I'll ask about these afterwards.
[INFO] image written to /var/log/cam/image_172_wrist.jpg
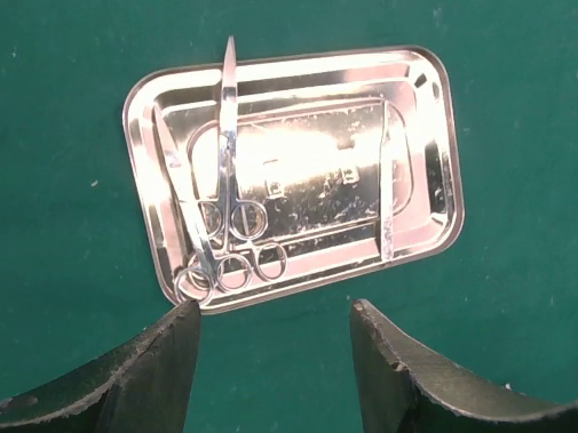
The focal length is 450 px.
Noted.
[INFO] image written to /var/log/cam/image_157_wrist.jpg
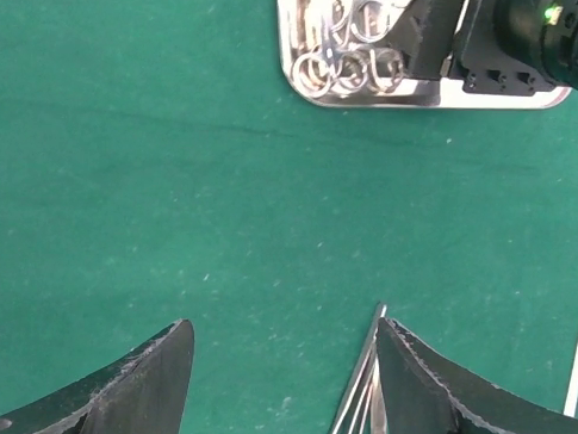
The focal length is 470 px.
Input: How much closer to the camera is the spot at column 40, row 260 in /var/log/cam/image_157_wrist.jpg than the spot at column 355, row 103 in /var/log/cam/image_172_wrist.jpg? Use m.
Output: 0.064
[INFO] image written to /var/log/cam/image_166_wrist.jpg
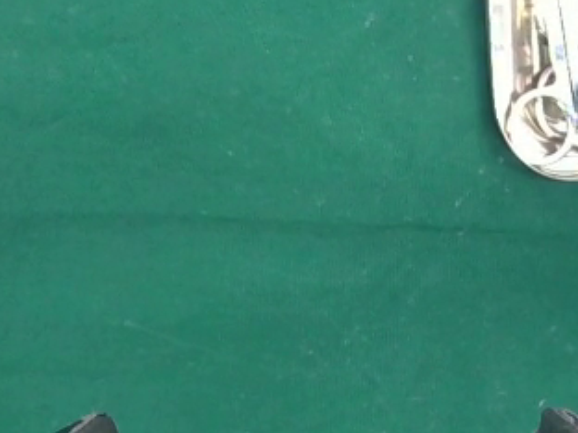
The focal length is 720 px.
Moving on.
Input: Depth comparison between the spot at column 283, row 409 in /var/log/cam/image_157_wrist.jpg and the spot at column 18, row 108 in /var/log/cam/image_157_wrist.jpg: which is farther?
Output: spot at column 283, row 409 in /var/log/cam/image_157_wrist.jpg
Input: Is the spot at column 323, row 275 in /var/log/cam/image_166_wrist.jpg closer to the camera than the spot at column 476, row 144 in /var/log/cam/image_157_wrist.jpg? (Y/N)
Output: Y
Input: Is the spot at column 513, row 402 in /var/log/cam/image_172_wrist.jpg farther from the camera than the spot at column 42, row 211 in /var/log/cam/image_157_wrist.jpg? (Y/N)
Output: N
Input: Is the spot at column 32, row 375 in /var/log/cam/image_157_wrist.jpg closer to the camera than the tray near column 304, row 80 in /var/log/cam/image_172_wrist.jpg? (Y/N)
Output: Y
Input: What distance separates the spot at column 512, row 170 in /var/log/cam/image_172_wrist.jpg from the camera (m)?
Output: 0.391
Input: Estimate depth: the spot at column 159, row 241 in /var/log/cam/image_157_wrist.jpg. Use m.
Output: 0.297
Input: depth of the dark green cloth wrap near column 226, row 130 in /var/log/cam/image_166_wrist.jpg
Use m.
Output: 0.257
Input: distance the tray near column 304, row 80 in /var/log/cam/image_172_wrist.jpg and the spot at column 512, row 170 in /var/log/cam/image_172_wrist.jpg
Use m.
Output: 0.205
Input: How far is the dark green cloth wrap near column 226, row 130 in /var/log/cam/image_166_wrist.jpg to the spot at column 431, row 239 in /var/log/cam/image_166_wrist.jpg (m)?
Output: 0.085
